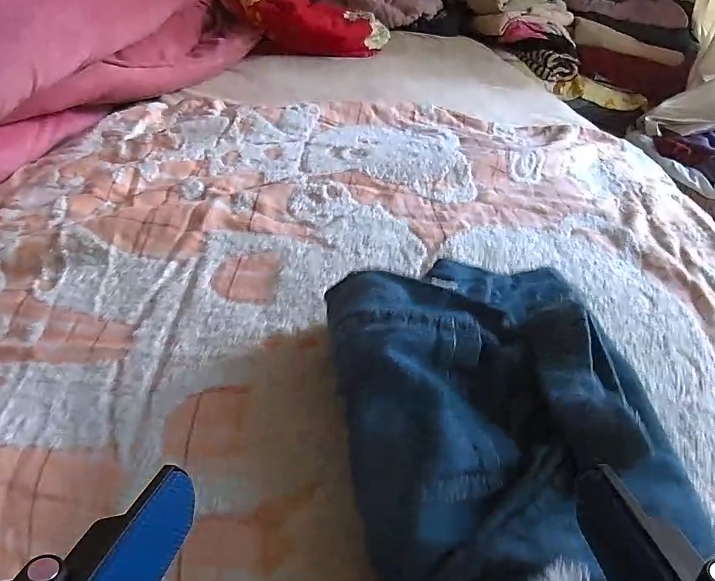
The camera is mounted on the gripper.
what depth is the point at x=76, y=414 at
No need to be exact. 22 centimeters
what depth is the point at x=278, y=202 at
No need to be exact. 40 centimeters
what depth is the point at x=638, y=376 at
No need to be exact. 28 centimeters
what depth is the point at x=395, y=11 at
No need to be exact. 147 centimeters
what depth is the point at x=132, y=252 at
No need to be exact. 33 centimeters
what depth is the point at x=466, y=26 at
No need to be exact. 163 centimeters
